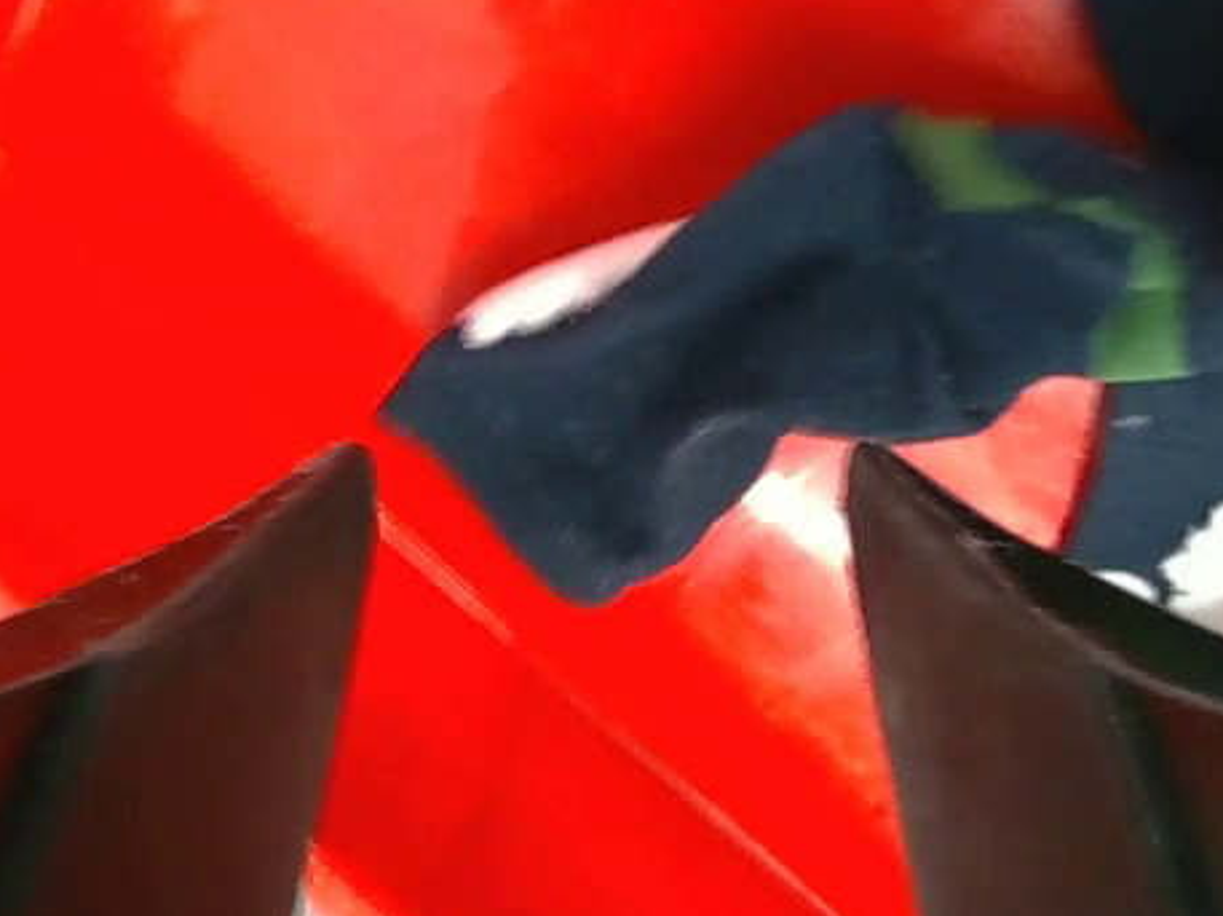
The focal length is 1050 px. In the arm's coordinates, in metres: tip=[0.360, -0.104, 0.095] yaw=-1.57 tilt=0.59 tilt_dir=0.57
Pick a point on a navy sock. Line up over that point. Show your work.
Navy sock: at (662, 376)
Going straight down, the gripper lands at: (701, 336)
Error right in the image ≈ -0.007 m
Error up in the image ≈ -0.009 m
Image right, in the arm's axes = (cos(yaw), sin(yaw)) = (cos(-1.57), sin(-1.57)) = (0.001, -1.000)
Image up, in the arm's axes = (-sin(yaw), cos(yaw)) = (1.000, 0.001)
Move = error right × image right + error up × image up = -0.007 × (0.001, -1.000) + (-0.009) × (1.000, 0.001) = (-0.009, 0.007) m
Goal = tip + move = (0.360, -0.104) + (-0.009, 0.007) = (0.351, -0.097) m
Distance to move = √((-0.009)² + 0.007²) = 0.011 m
Already lined up (within 0.02 m)? 0.011 < 0.02, so yes
